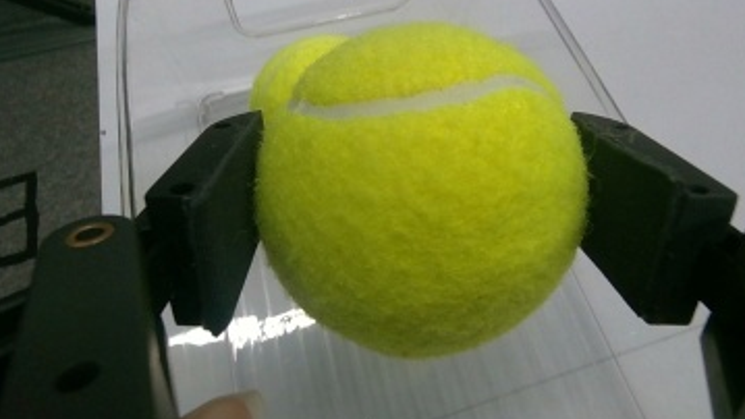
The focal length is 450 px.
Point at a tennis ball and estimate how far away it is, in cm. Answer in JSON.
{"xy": [420, 193], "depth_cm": 7.5}
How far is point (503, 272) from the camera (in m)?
0.08
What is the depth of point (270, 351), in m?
0.18
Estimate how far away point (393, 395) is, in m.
0.17
